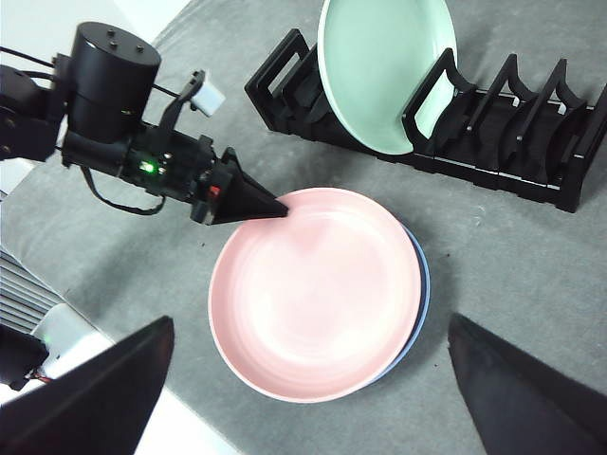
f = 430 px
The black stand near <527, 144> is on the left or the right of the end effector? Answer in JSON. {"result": "right"}
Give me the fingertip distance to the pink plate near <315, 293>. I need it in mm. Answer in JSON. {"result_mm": 317}
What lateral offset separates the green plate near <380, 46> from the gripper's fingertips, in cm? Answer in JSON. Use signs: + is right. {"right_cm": 7.4}
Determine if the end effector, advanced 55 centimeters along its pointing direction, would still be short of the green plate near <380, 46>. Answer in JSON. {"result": false}
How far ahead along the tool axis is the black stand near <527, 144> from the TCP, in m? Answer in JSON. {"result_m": 0.284}
